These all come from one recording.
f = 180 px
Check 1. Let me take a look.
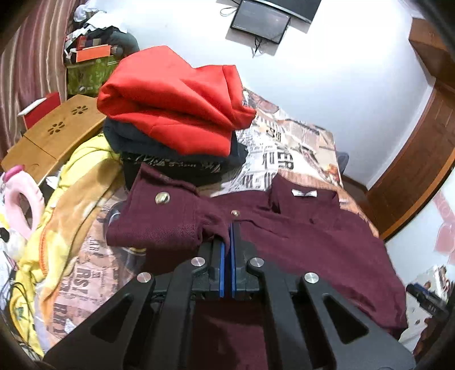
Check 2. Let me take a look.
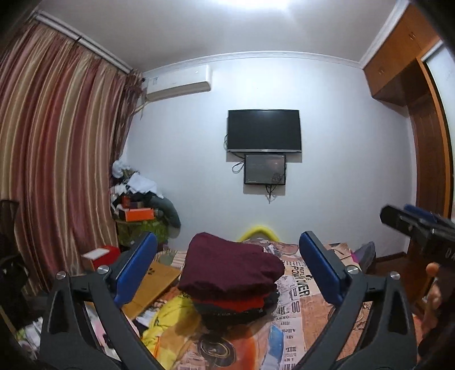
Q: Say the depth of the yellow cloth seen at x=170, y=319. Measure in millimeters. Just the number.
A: 431
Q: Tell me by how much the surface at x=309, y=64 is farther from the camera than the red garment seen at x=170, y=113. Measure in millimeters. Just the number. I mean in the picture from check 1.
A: 858
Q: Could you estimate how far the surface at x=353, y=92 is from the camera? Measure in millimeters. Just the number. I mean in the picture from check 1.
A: 1157
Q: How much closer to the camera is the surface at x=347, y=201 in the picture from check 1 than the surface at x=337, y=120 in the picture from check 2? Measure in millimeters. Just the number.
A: 1130
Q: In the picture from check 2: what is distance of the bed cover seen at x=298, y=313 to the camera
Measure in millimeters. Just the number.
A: 438
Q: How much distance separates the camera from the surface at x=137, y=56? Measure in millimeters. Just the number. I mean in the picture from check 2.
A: 1496
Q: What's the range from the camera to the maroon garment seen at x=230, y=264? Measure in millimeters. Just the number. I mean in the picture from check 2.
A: 462
